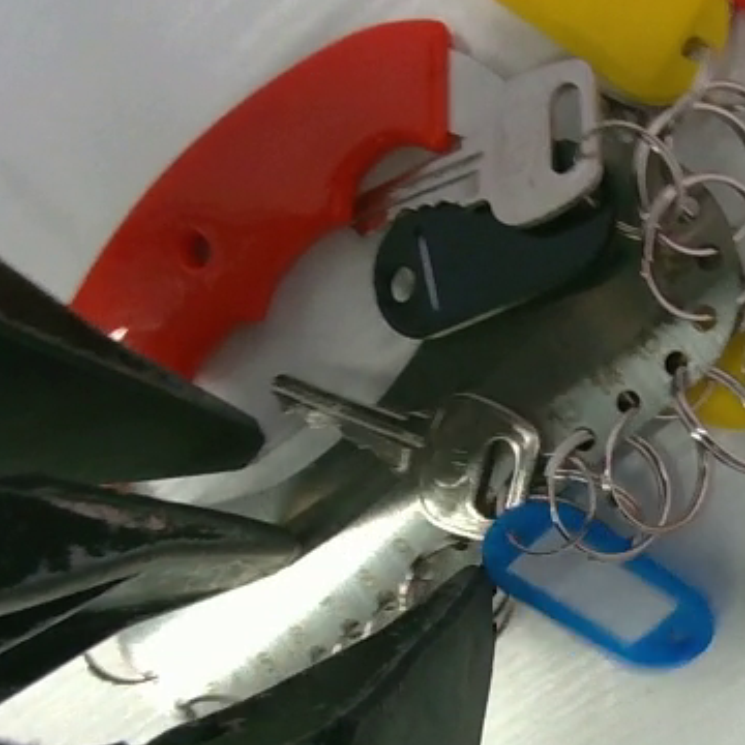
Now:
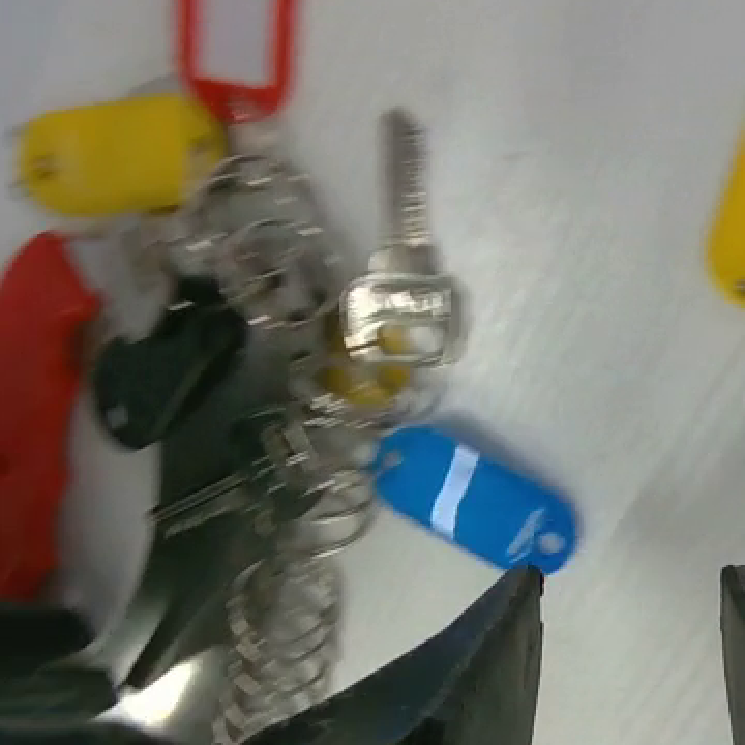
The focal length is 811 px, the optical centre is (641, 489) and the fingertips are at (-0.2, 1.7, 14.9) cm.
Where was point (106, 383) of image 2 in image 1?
[410, 239]
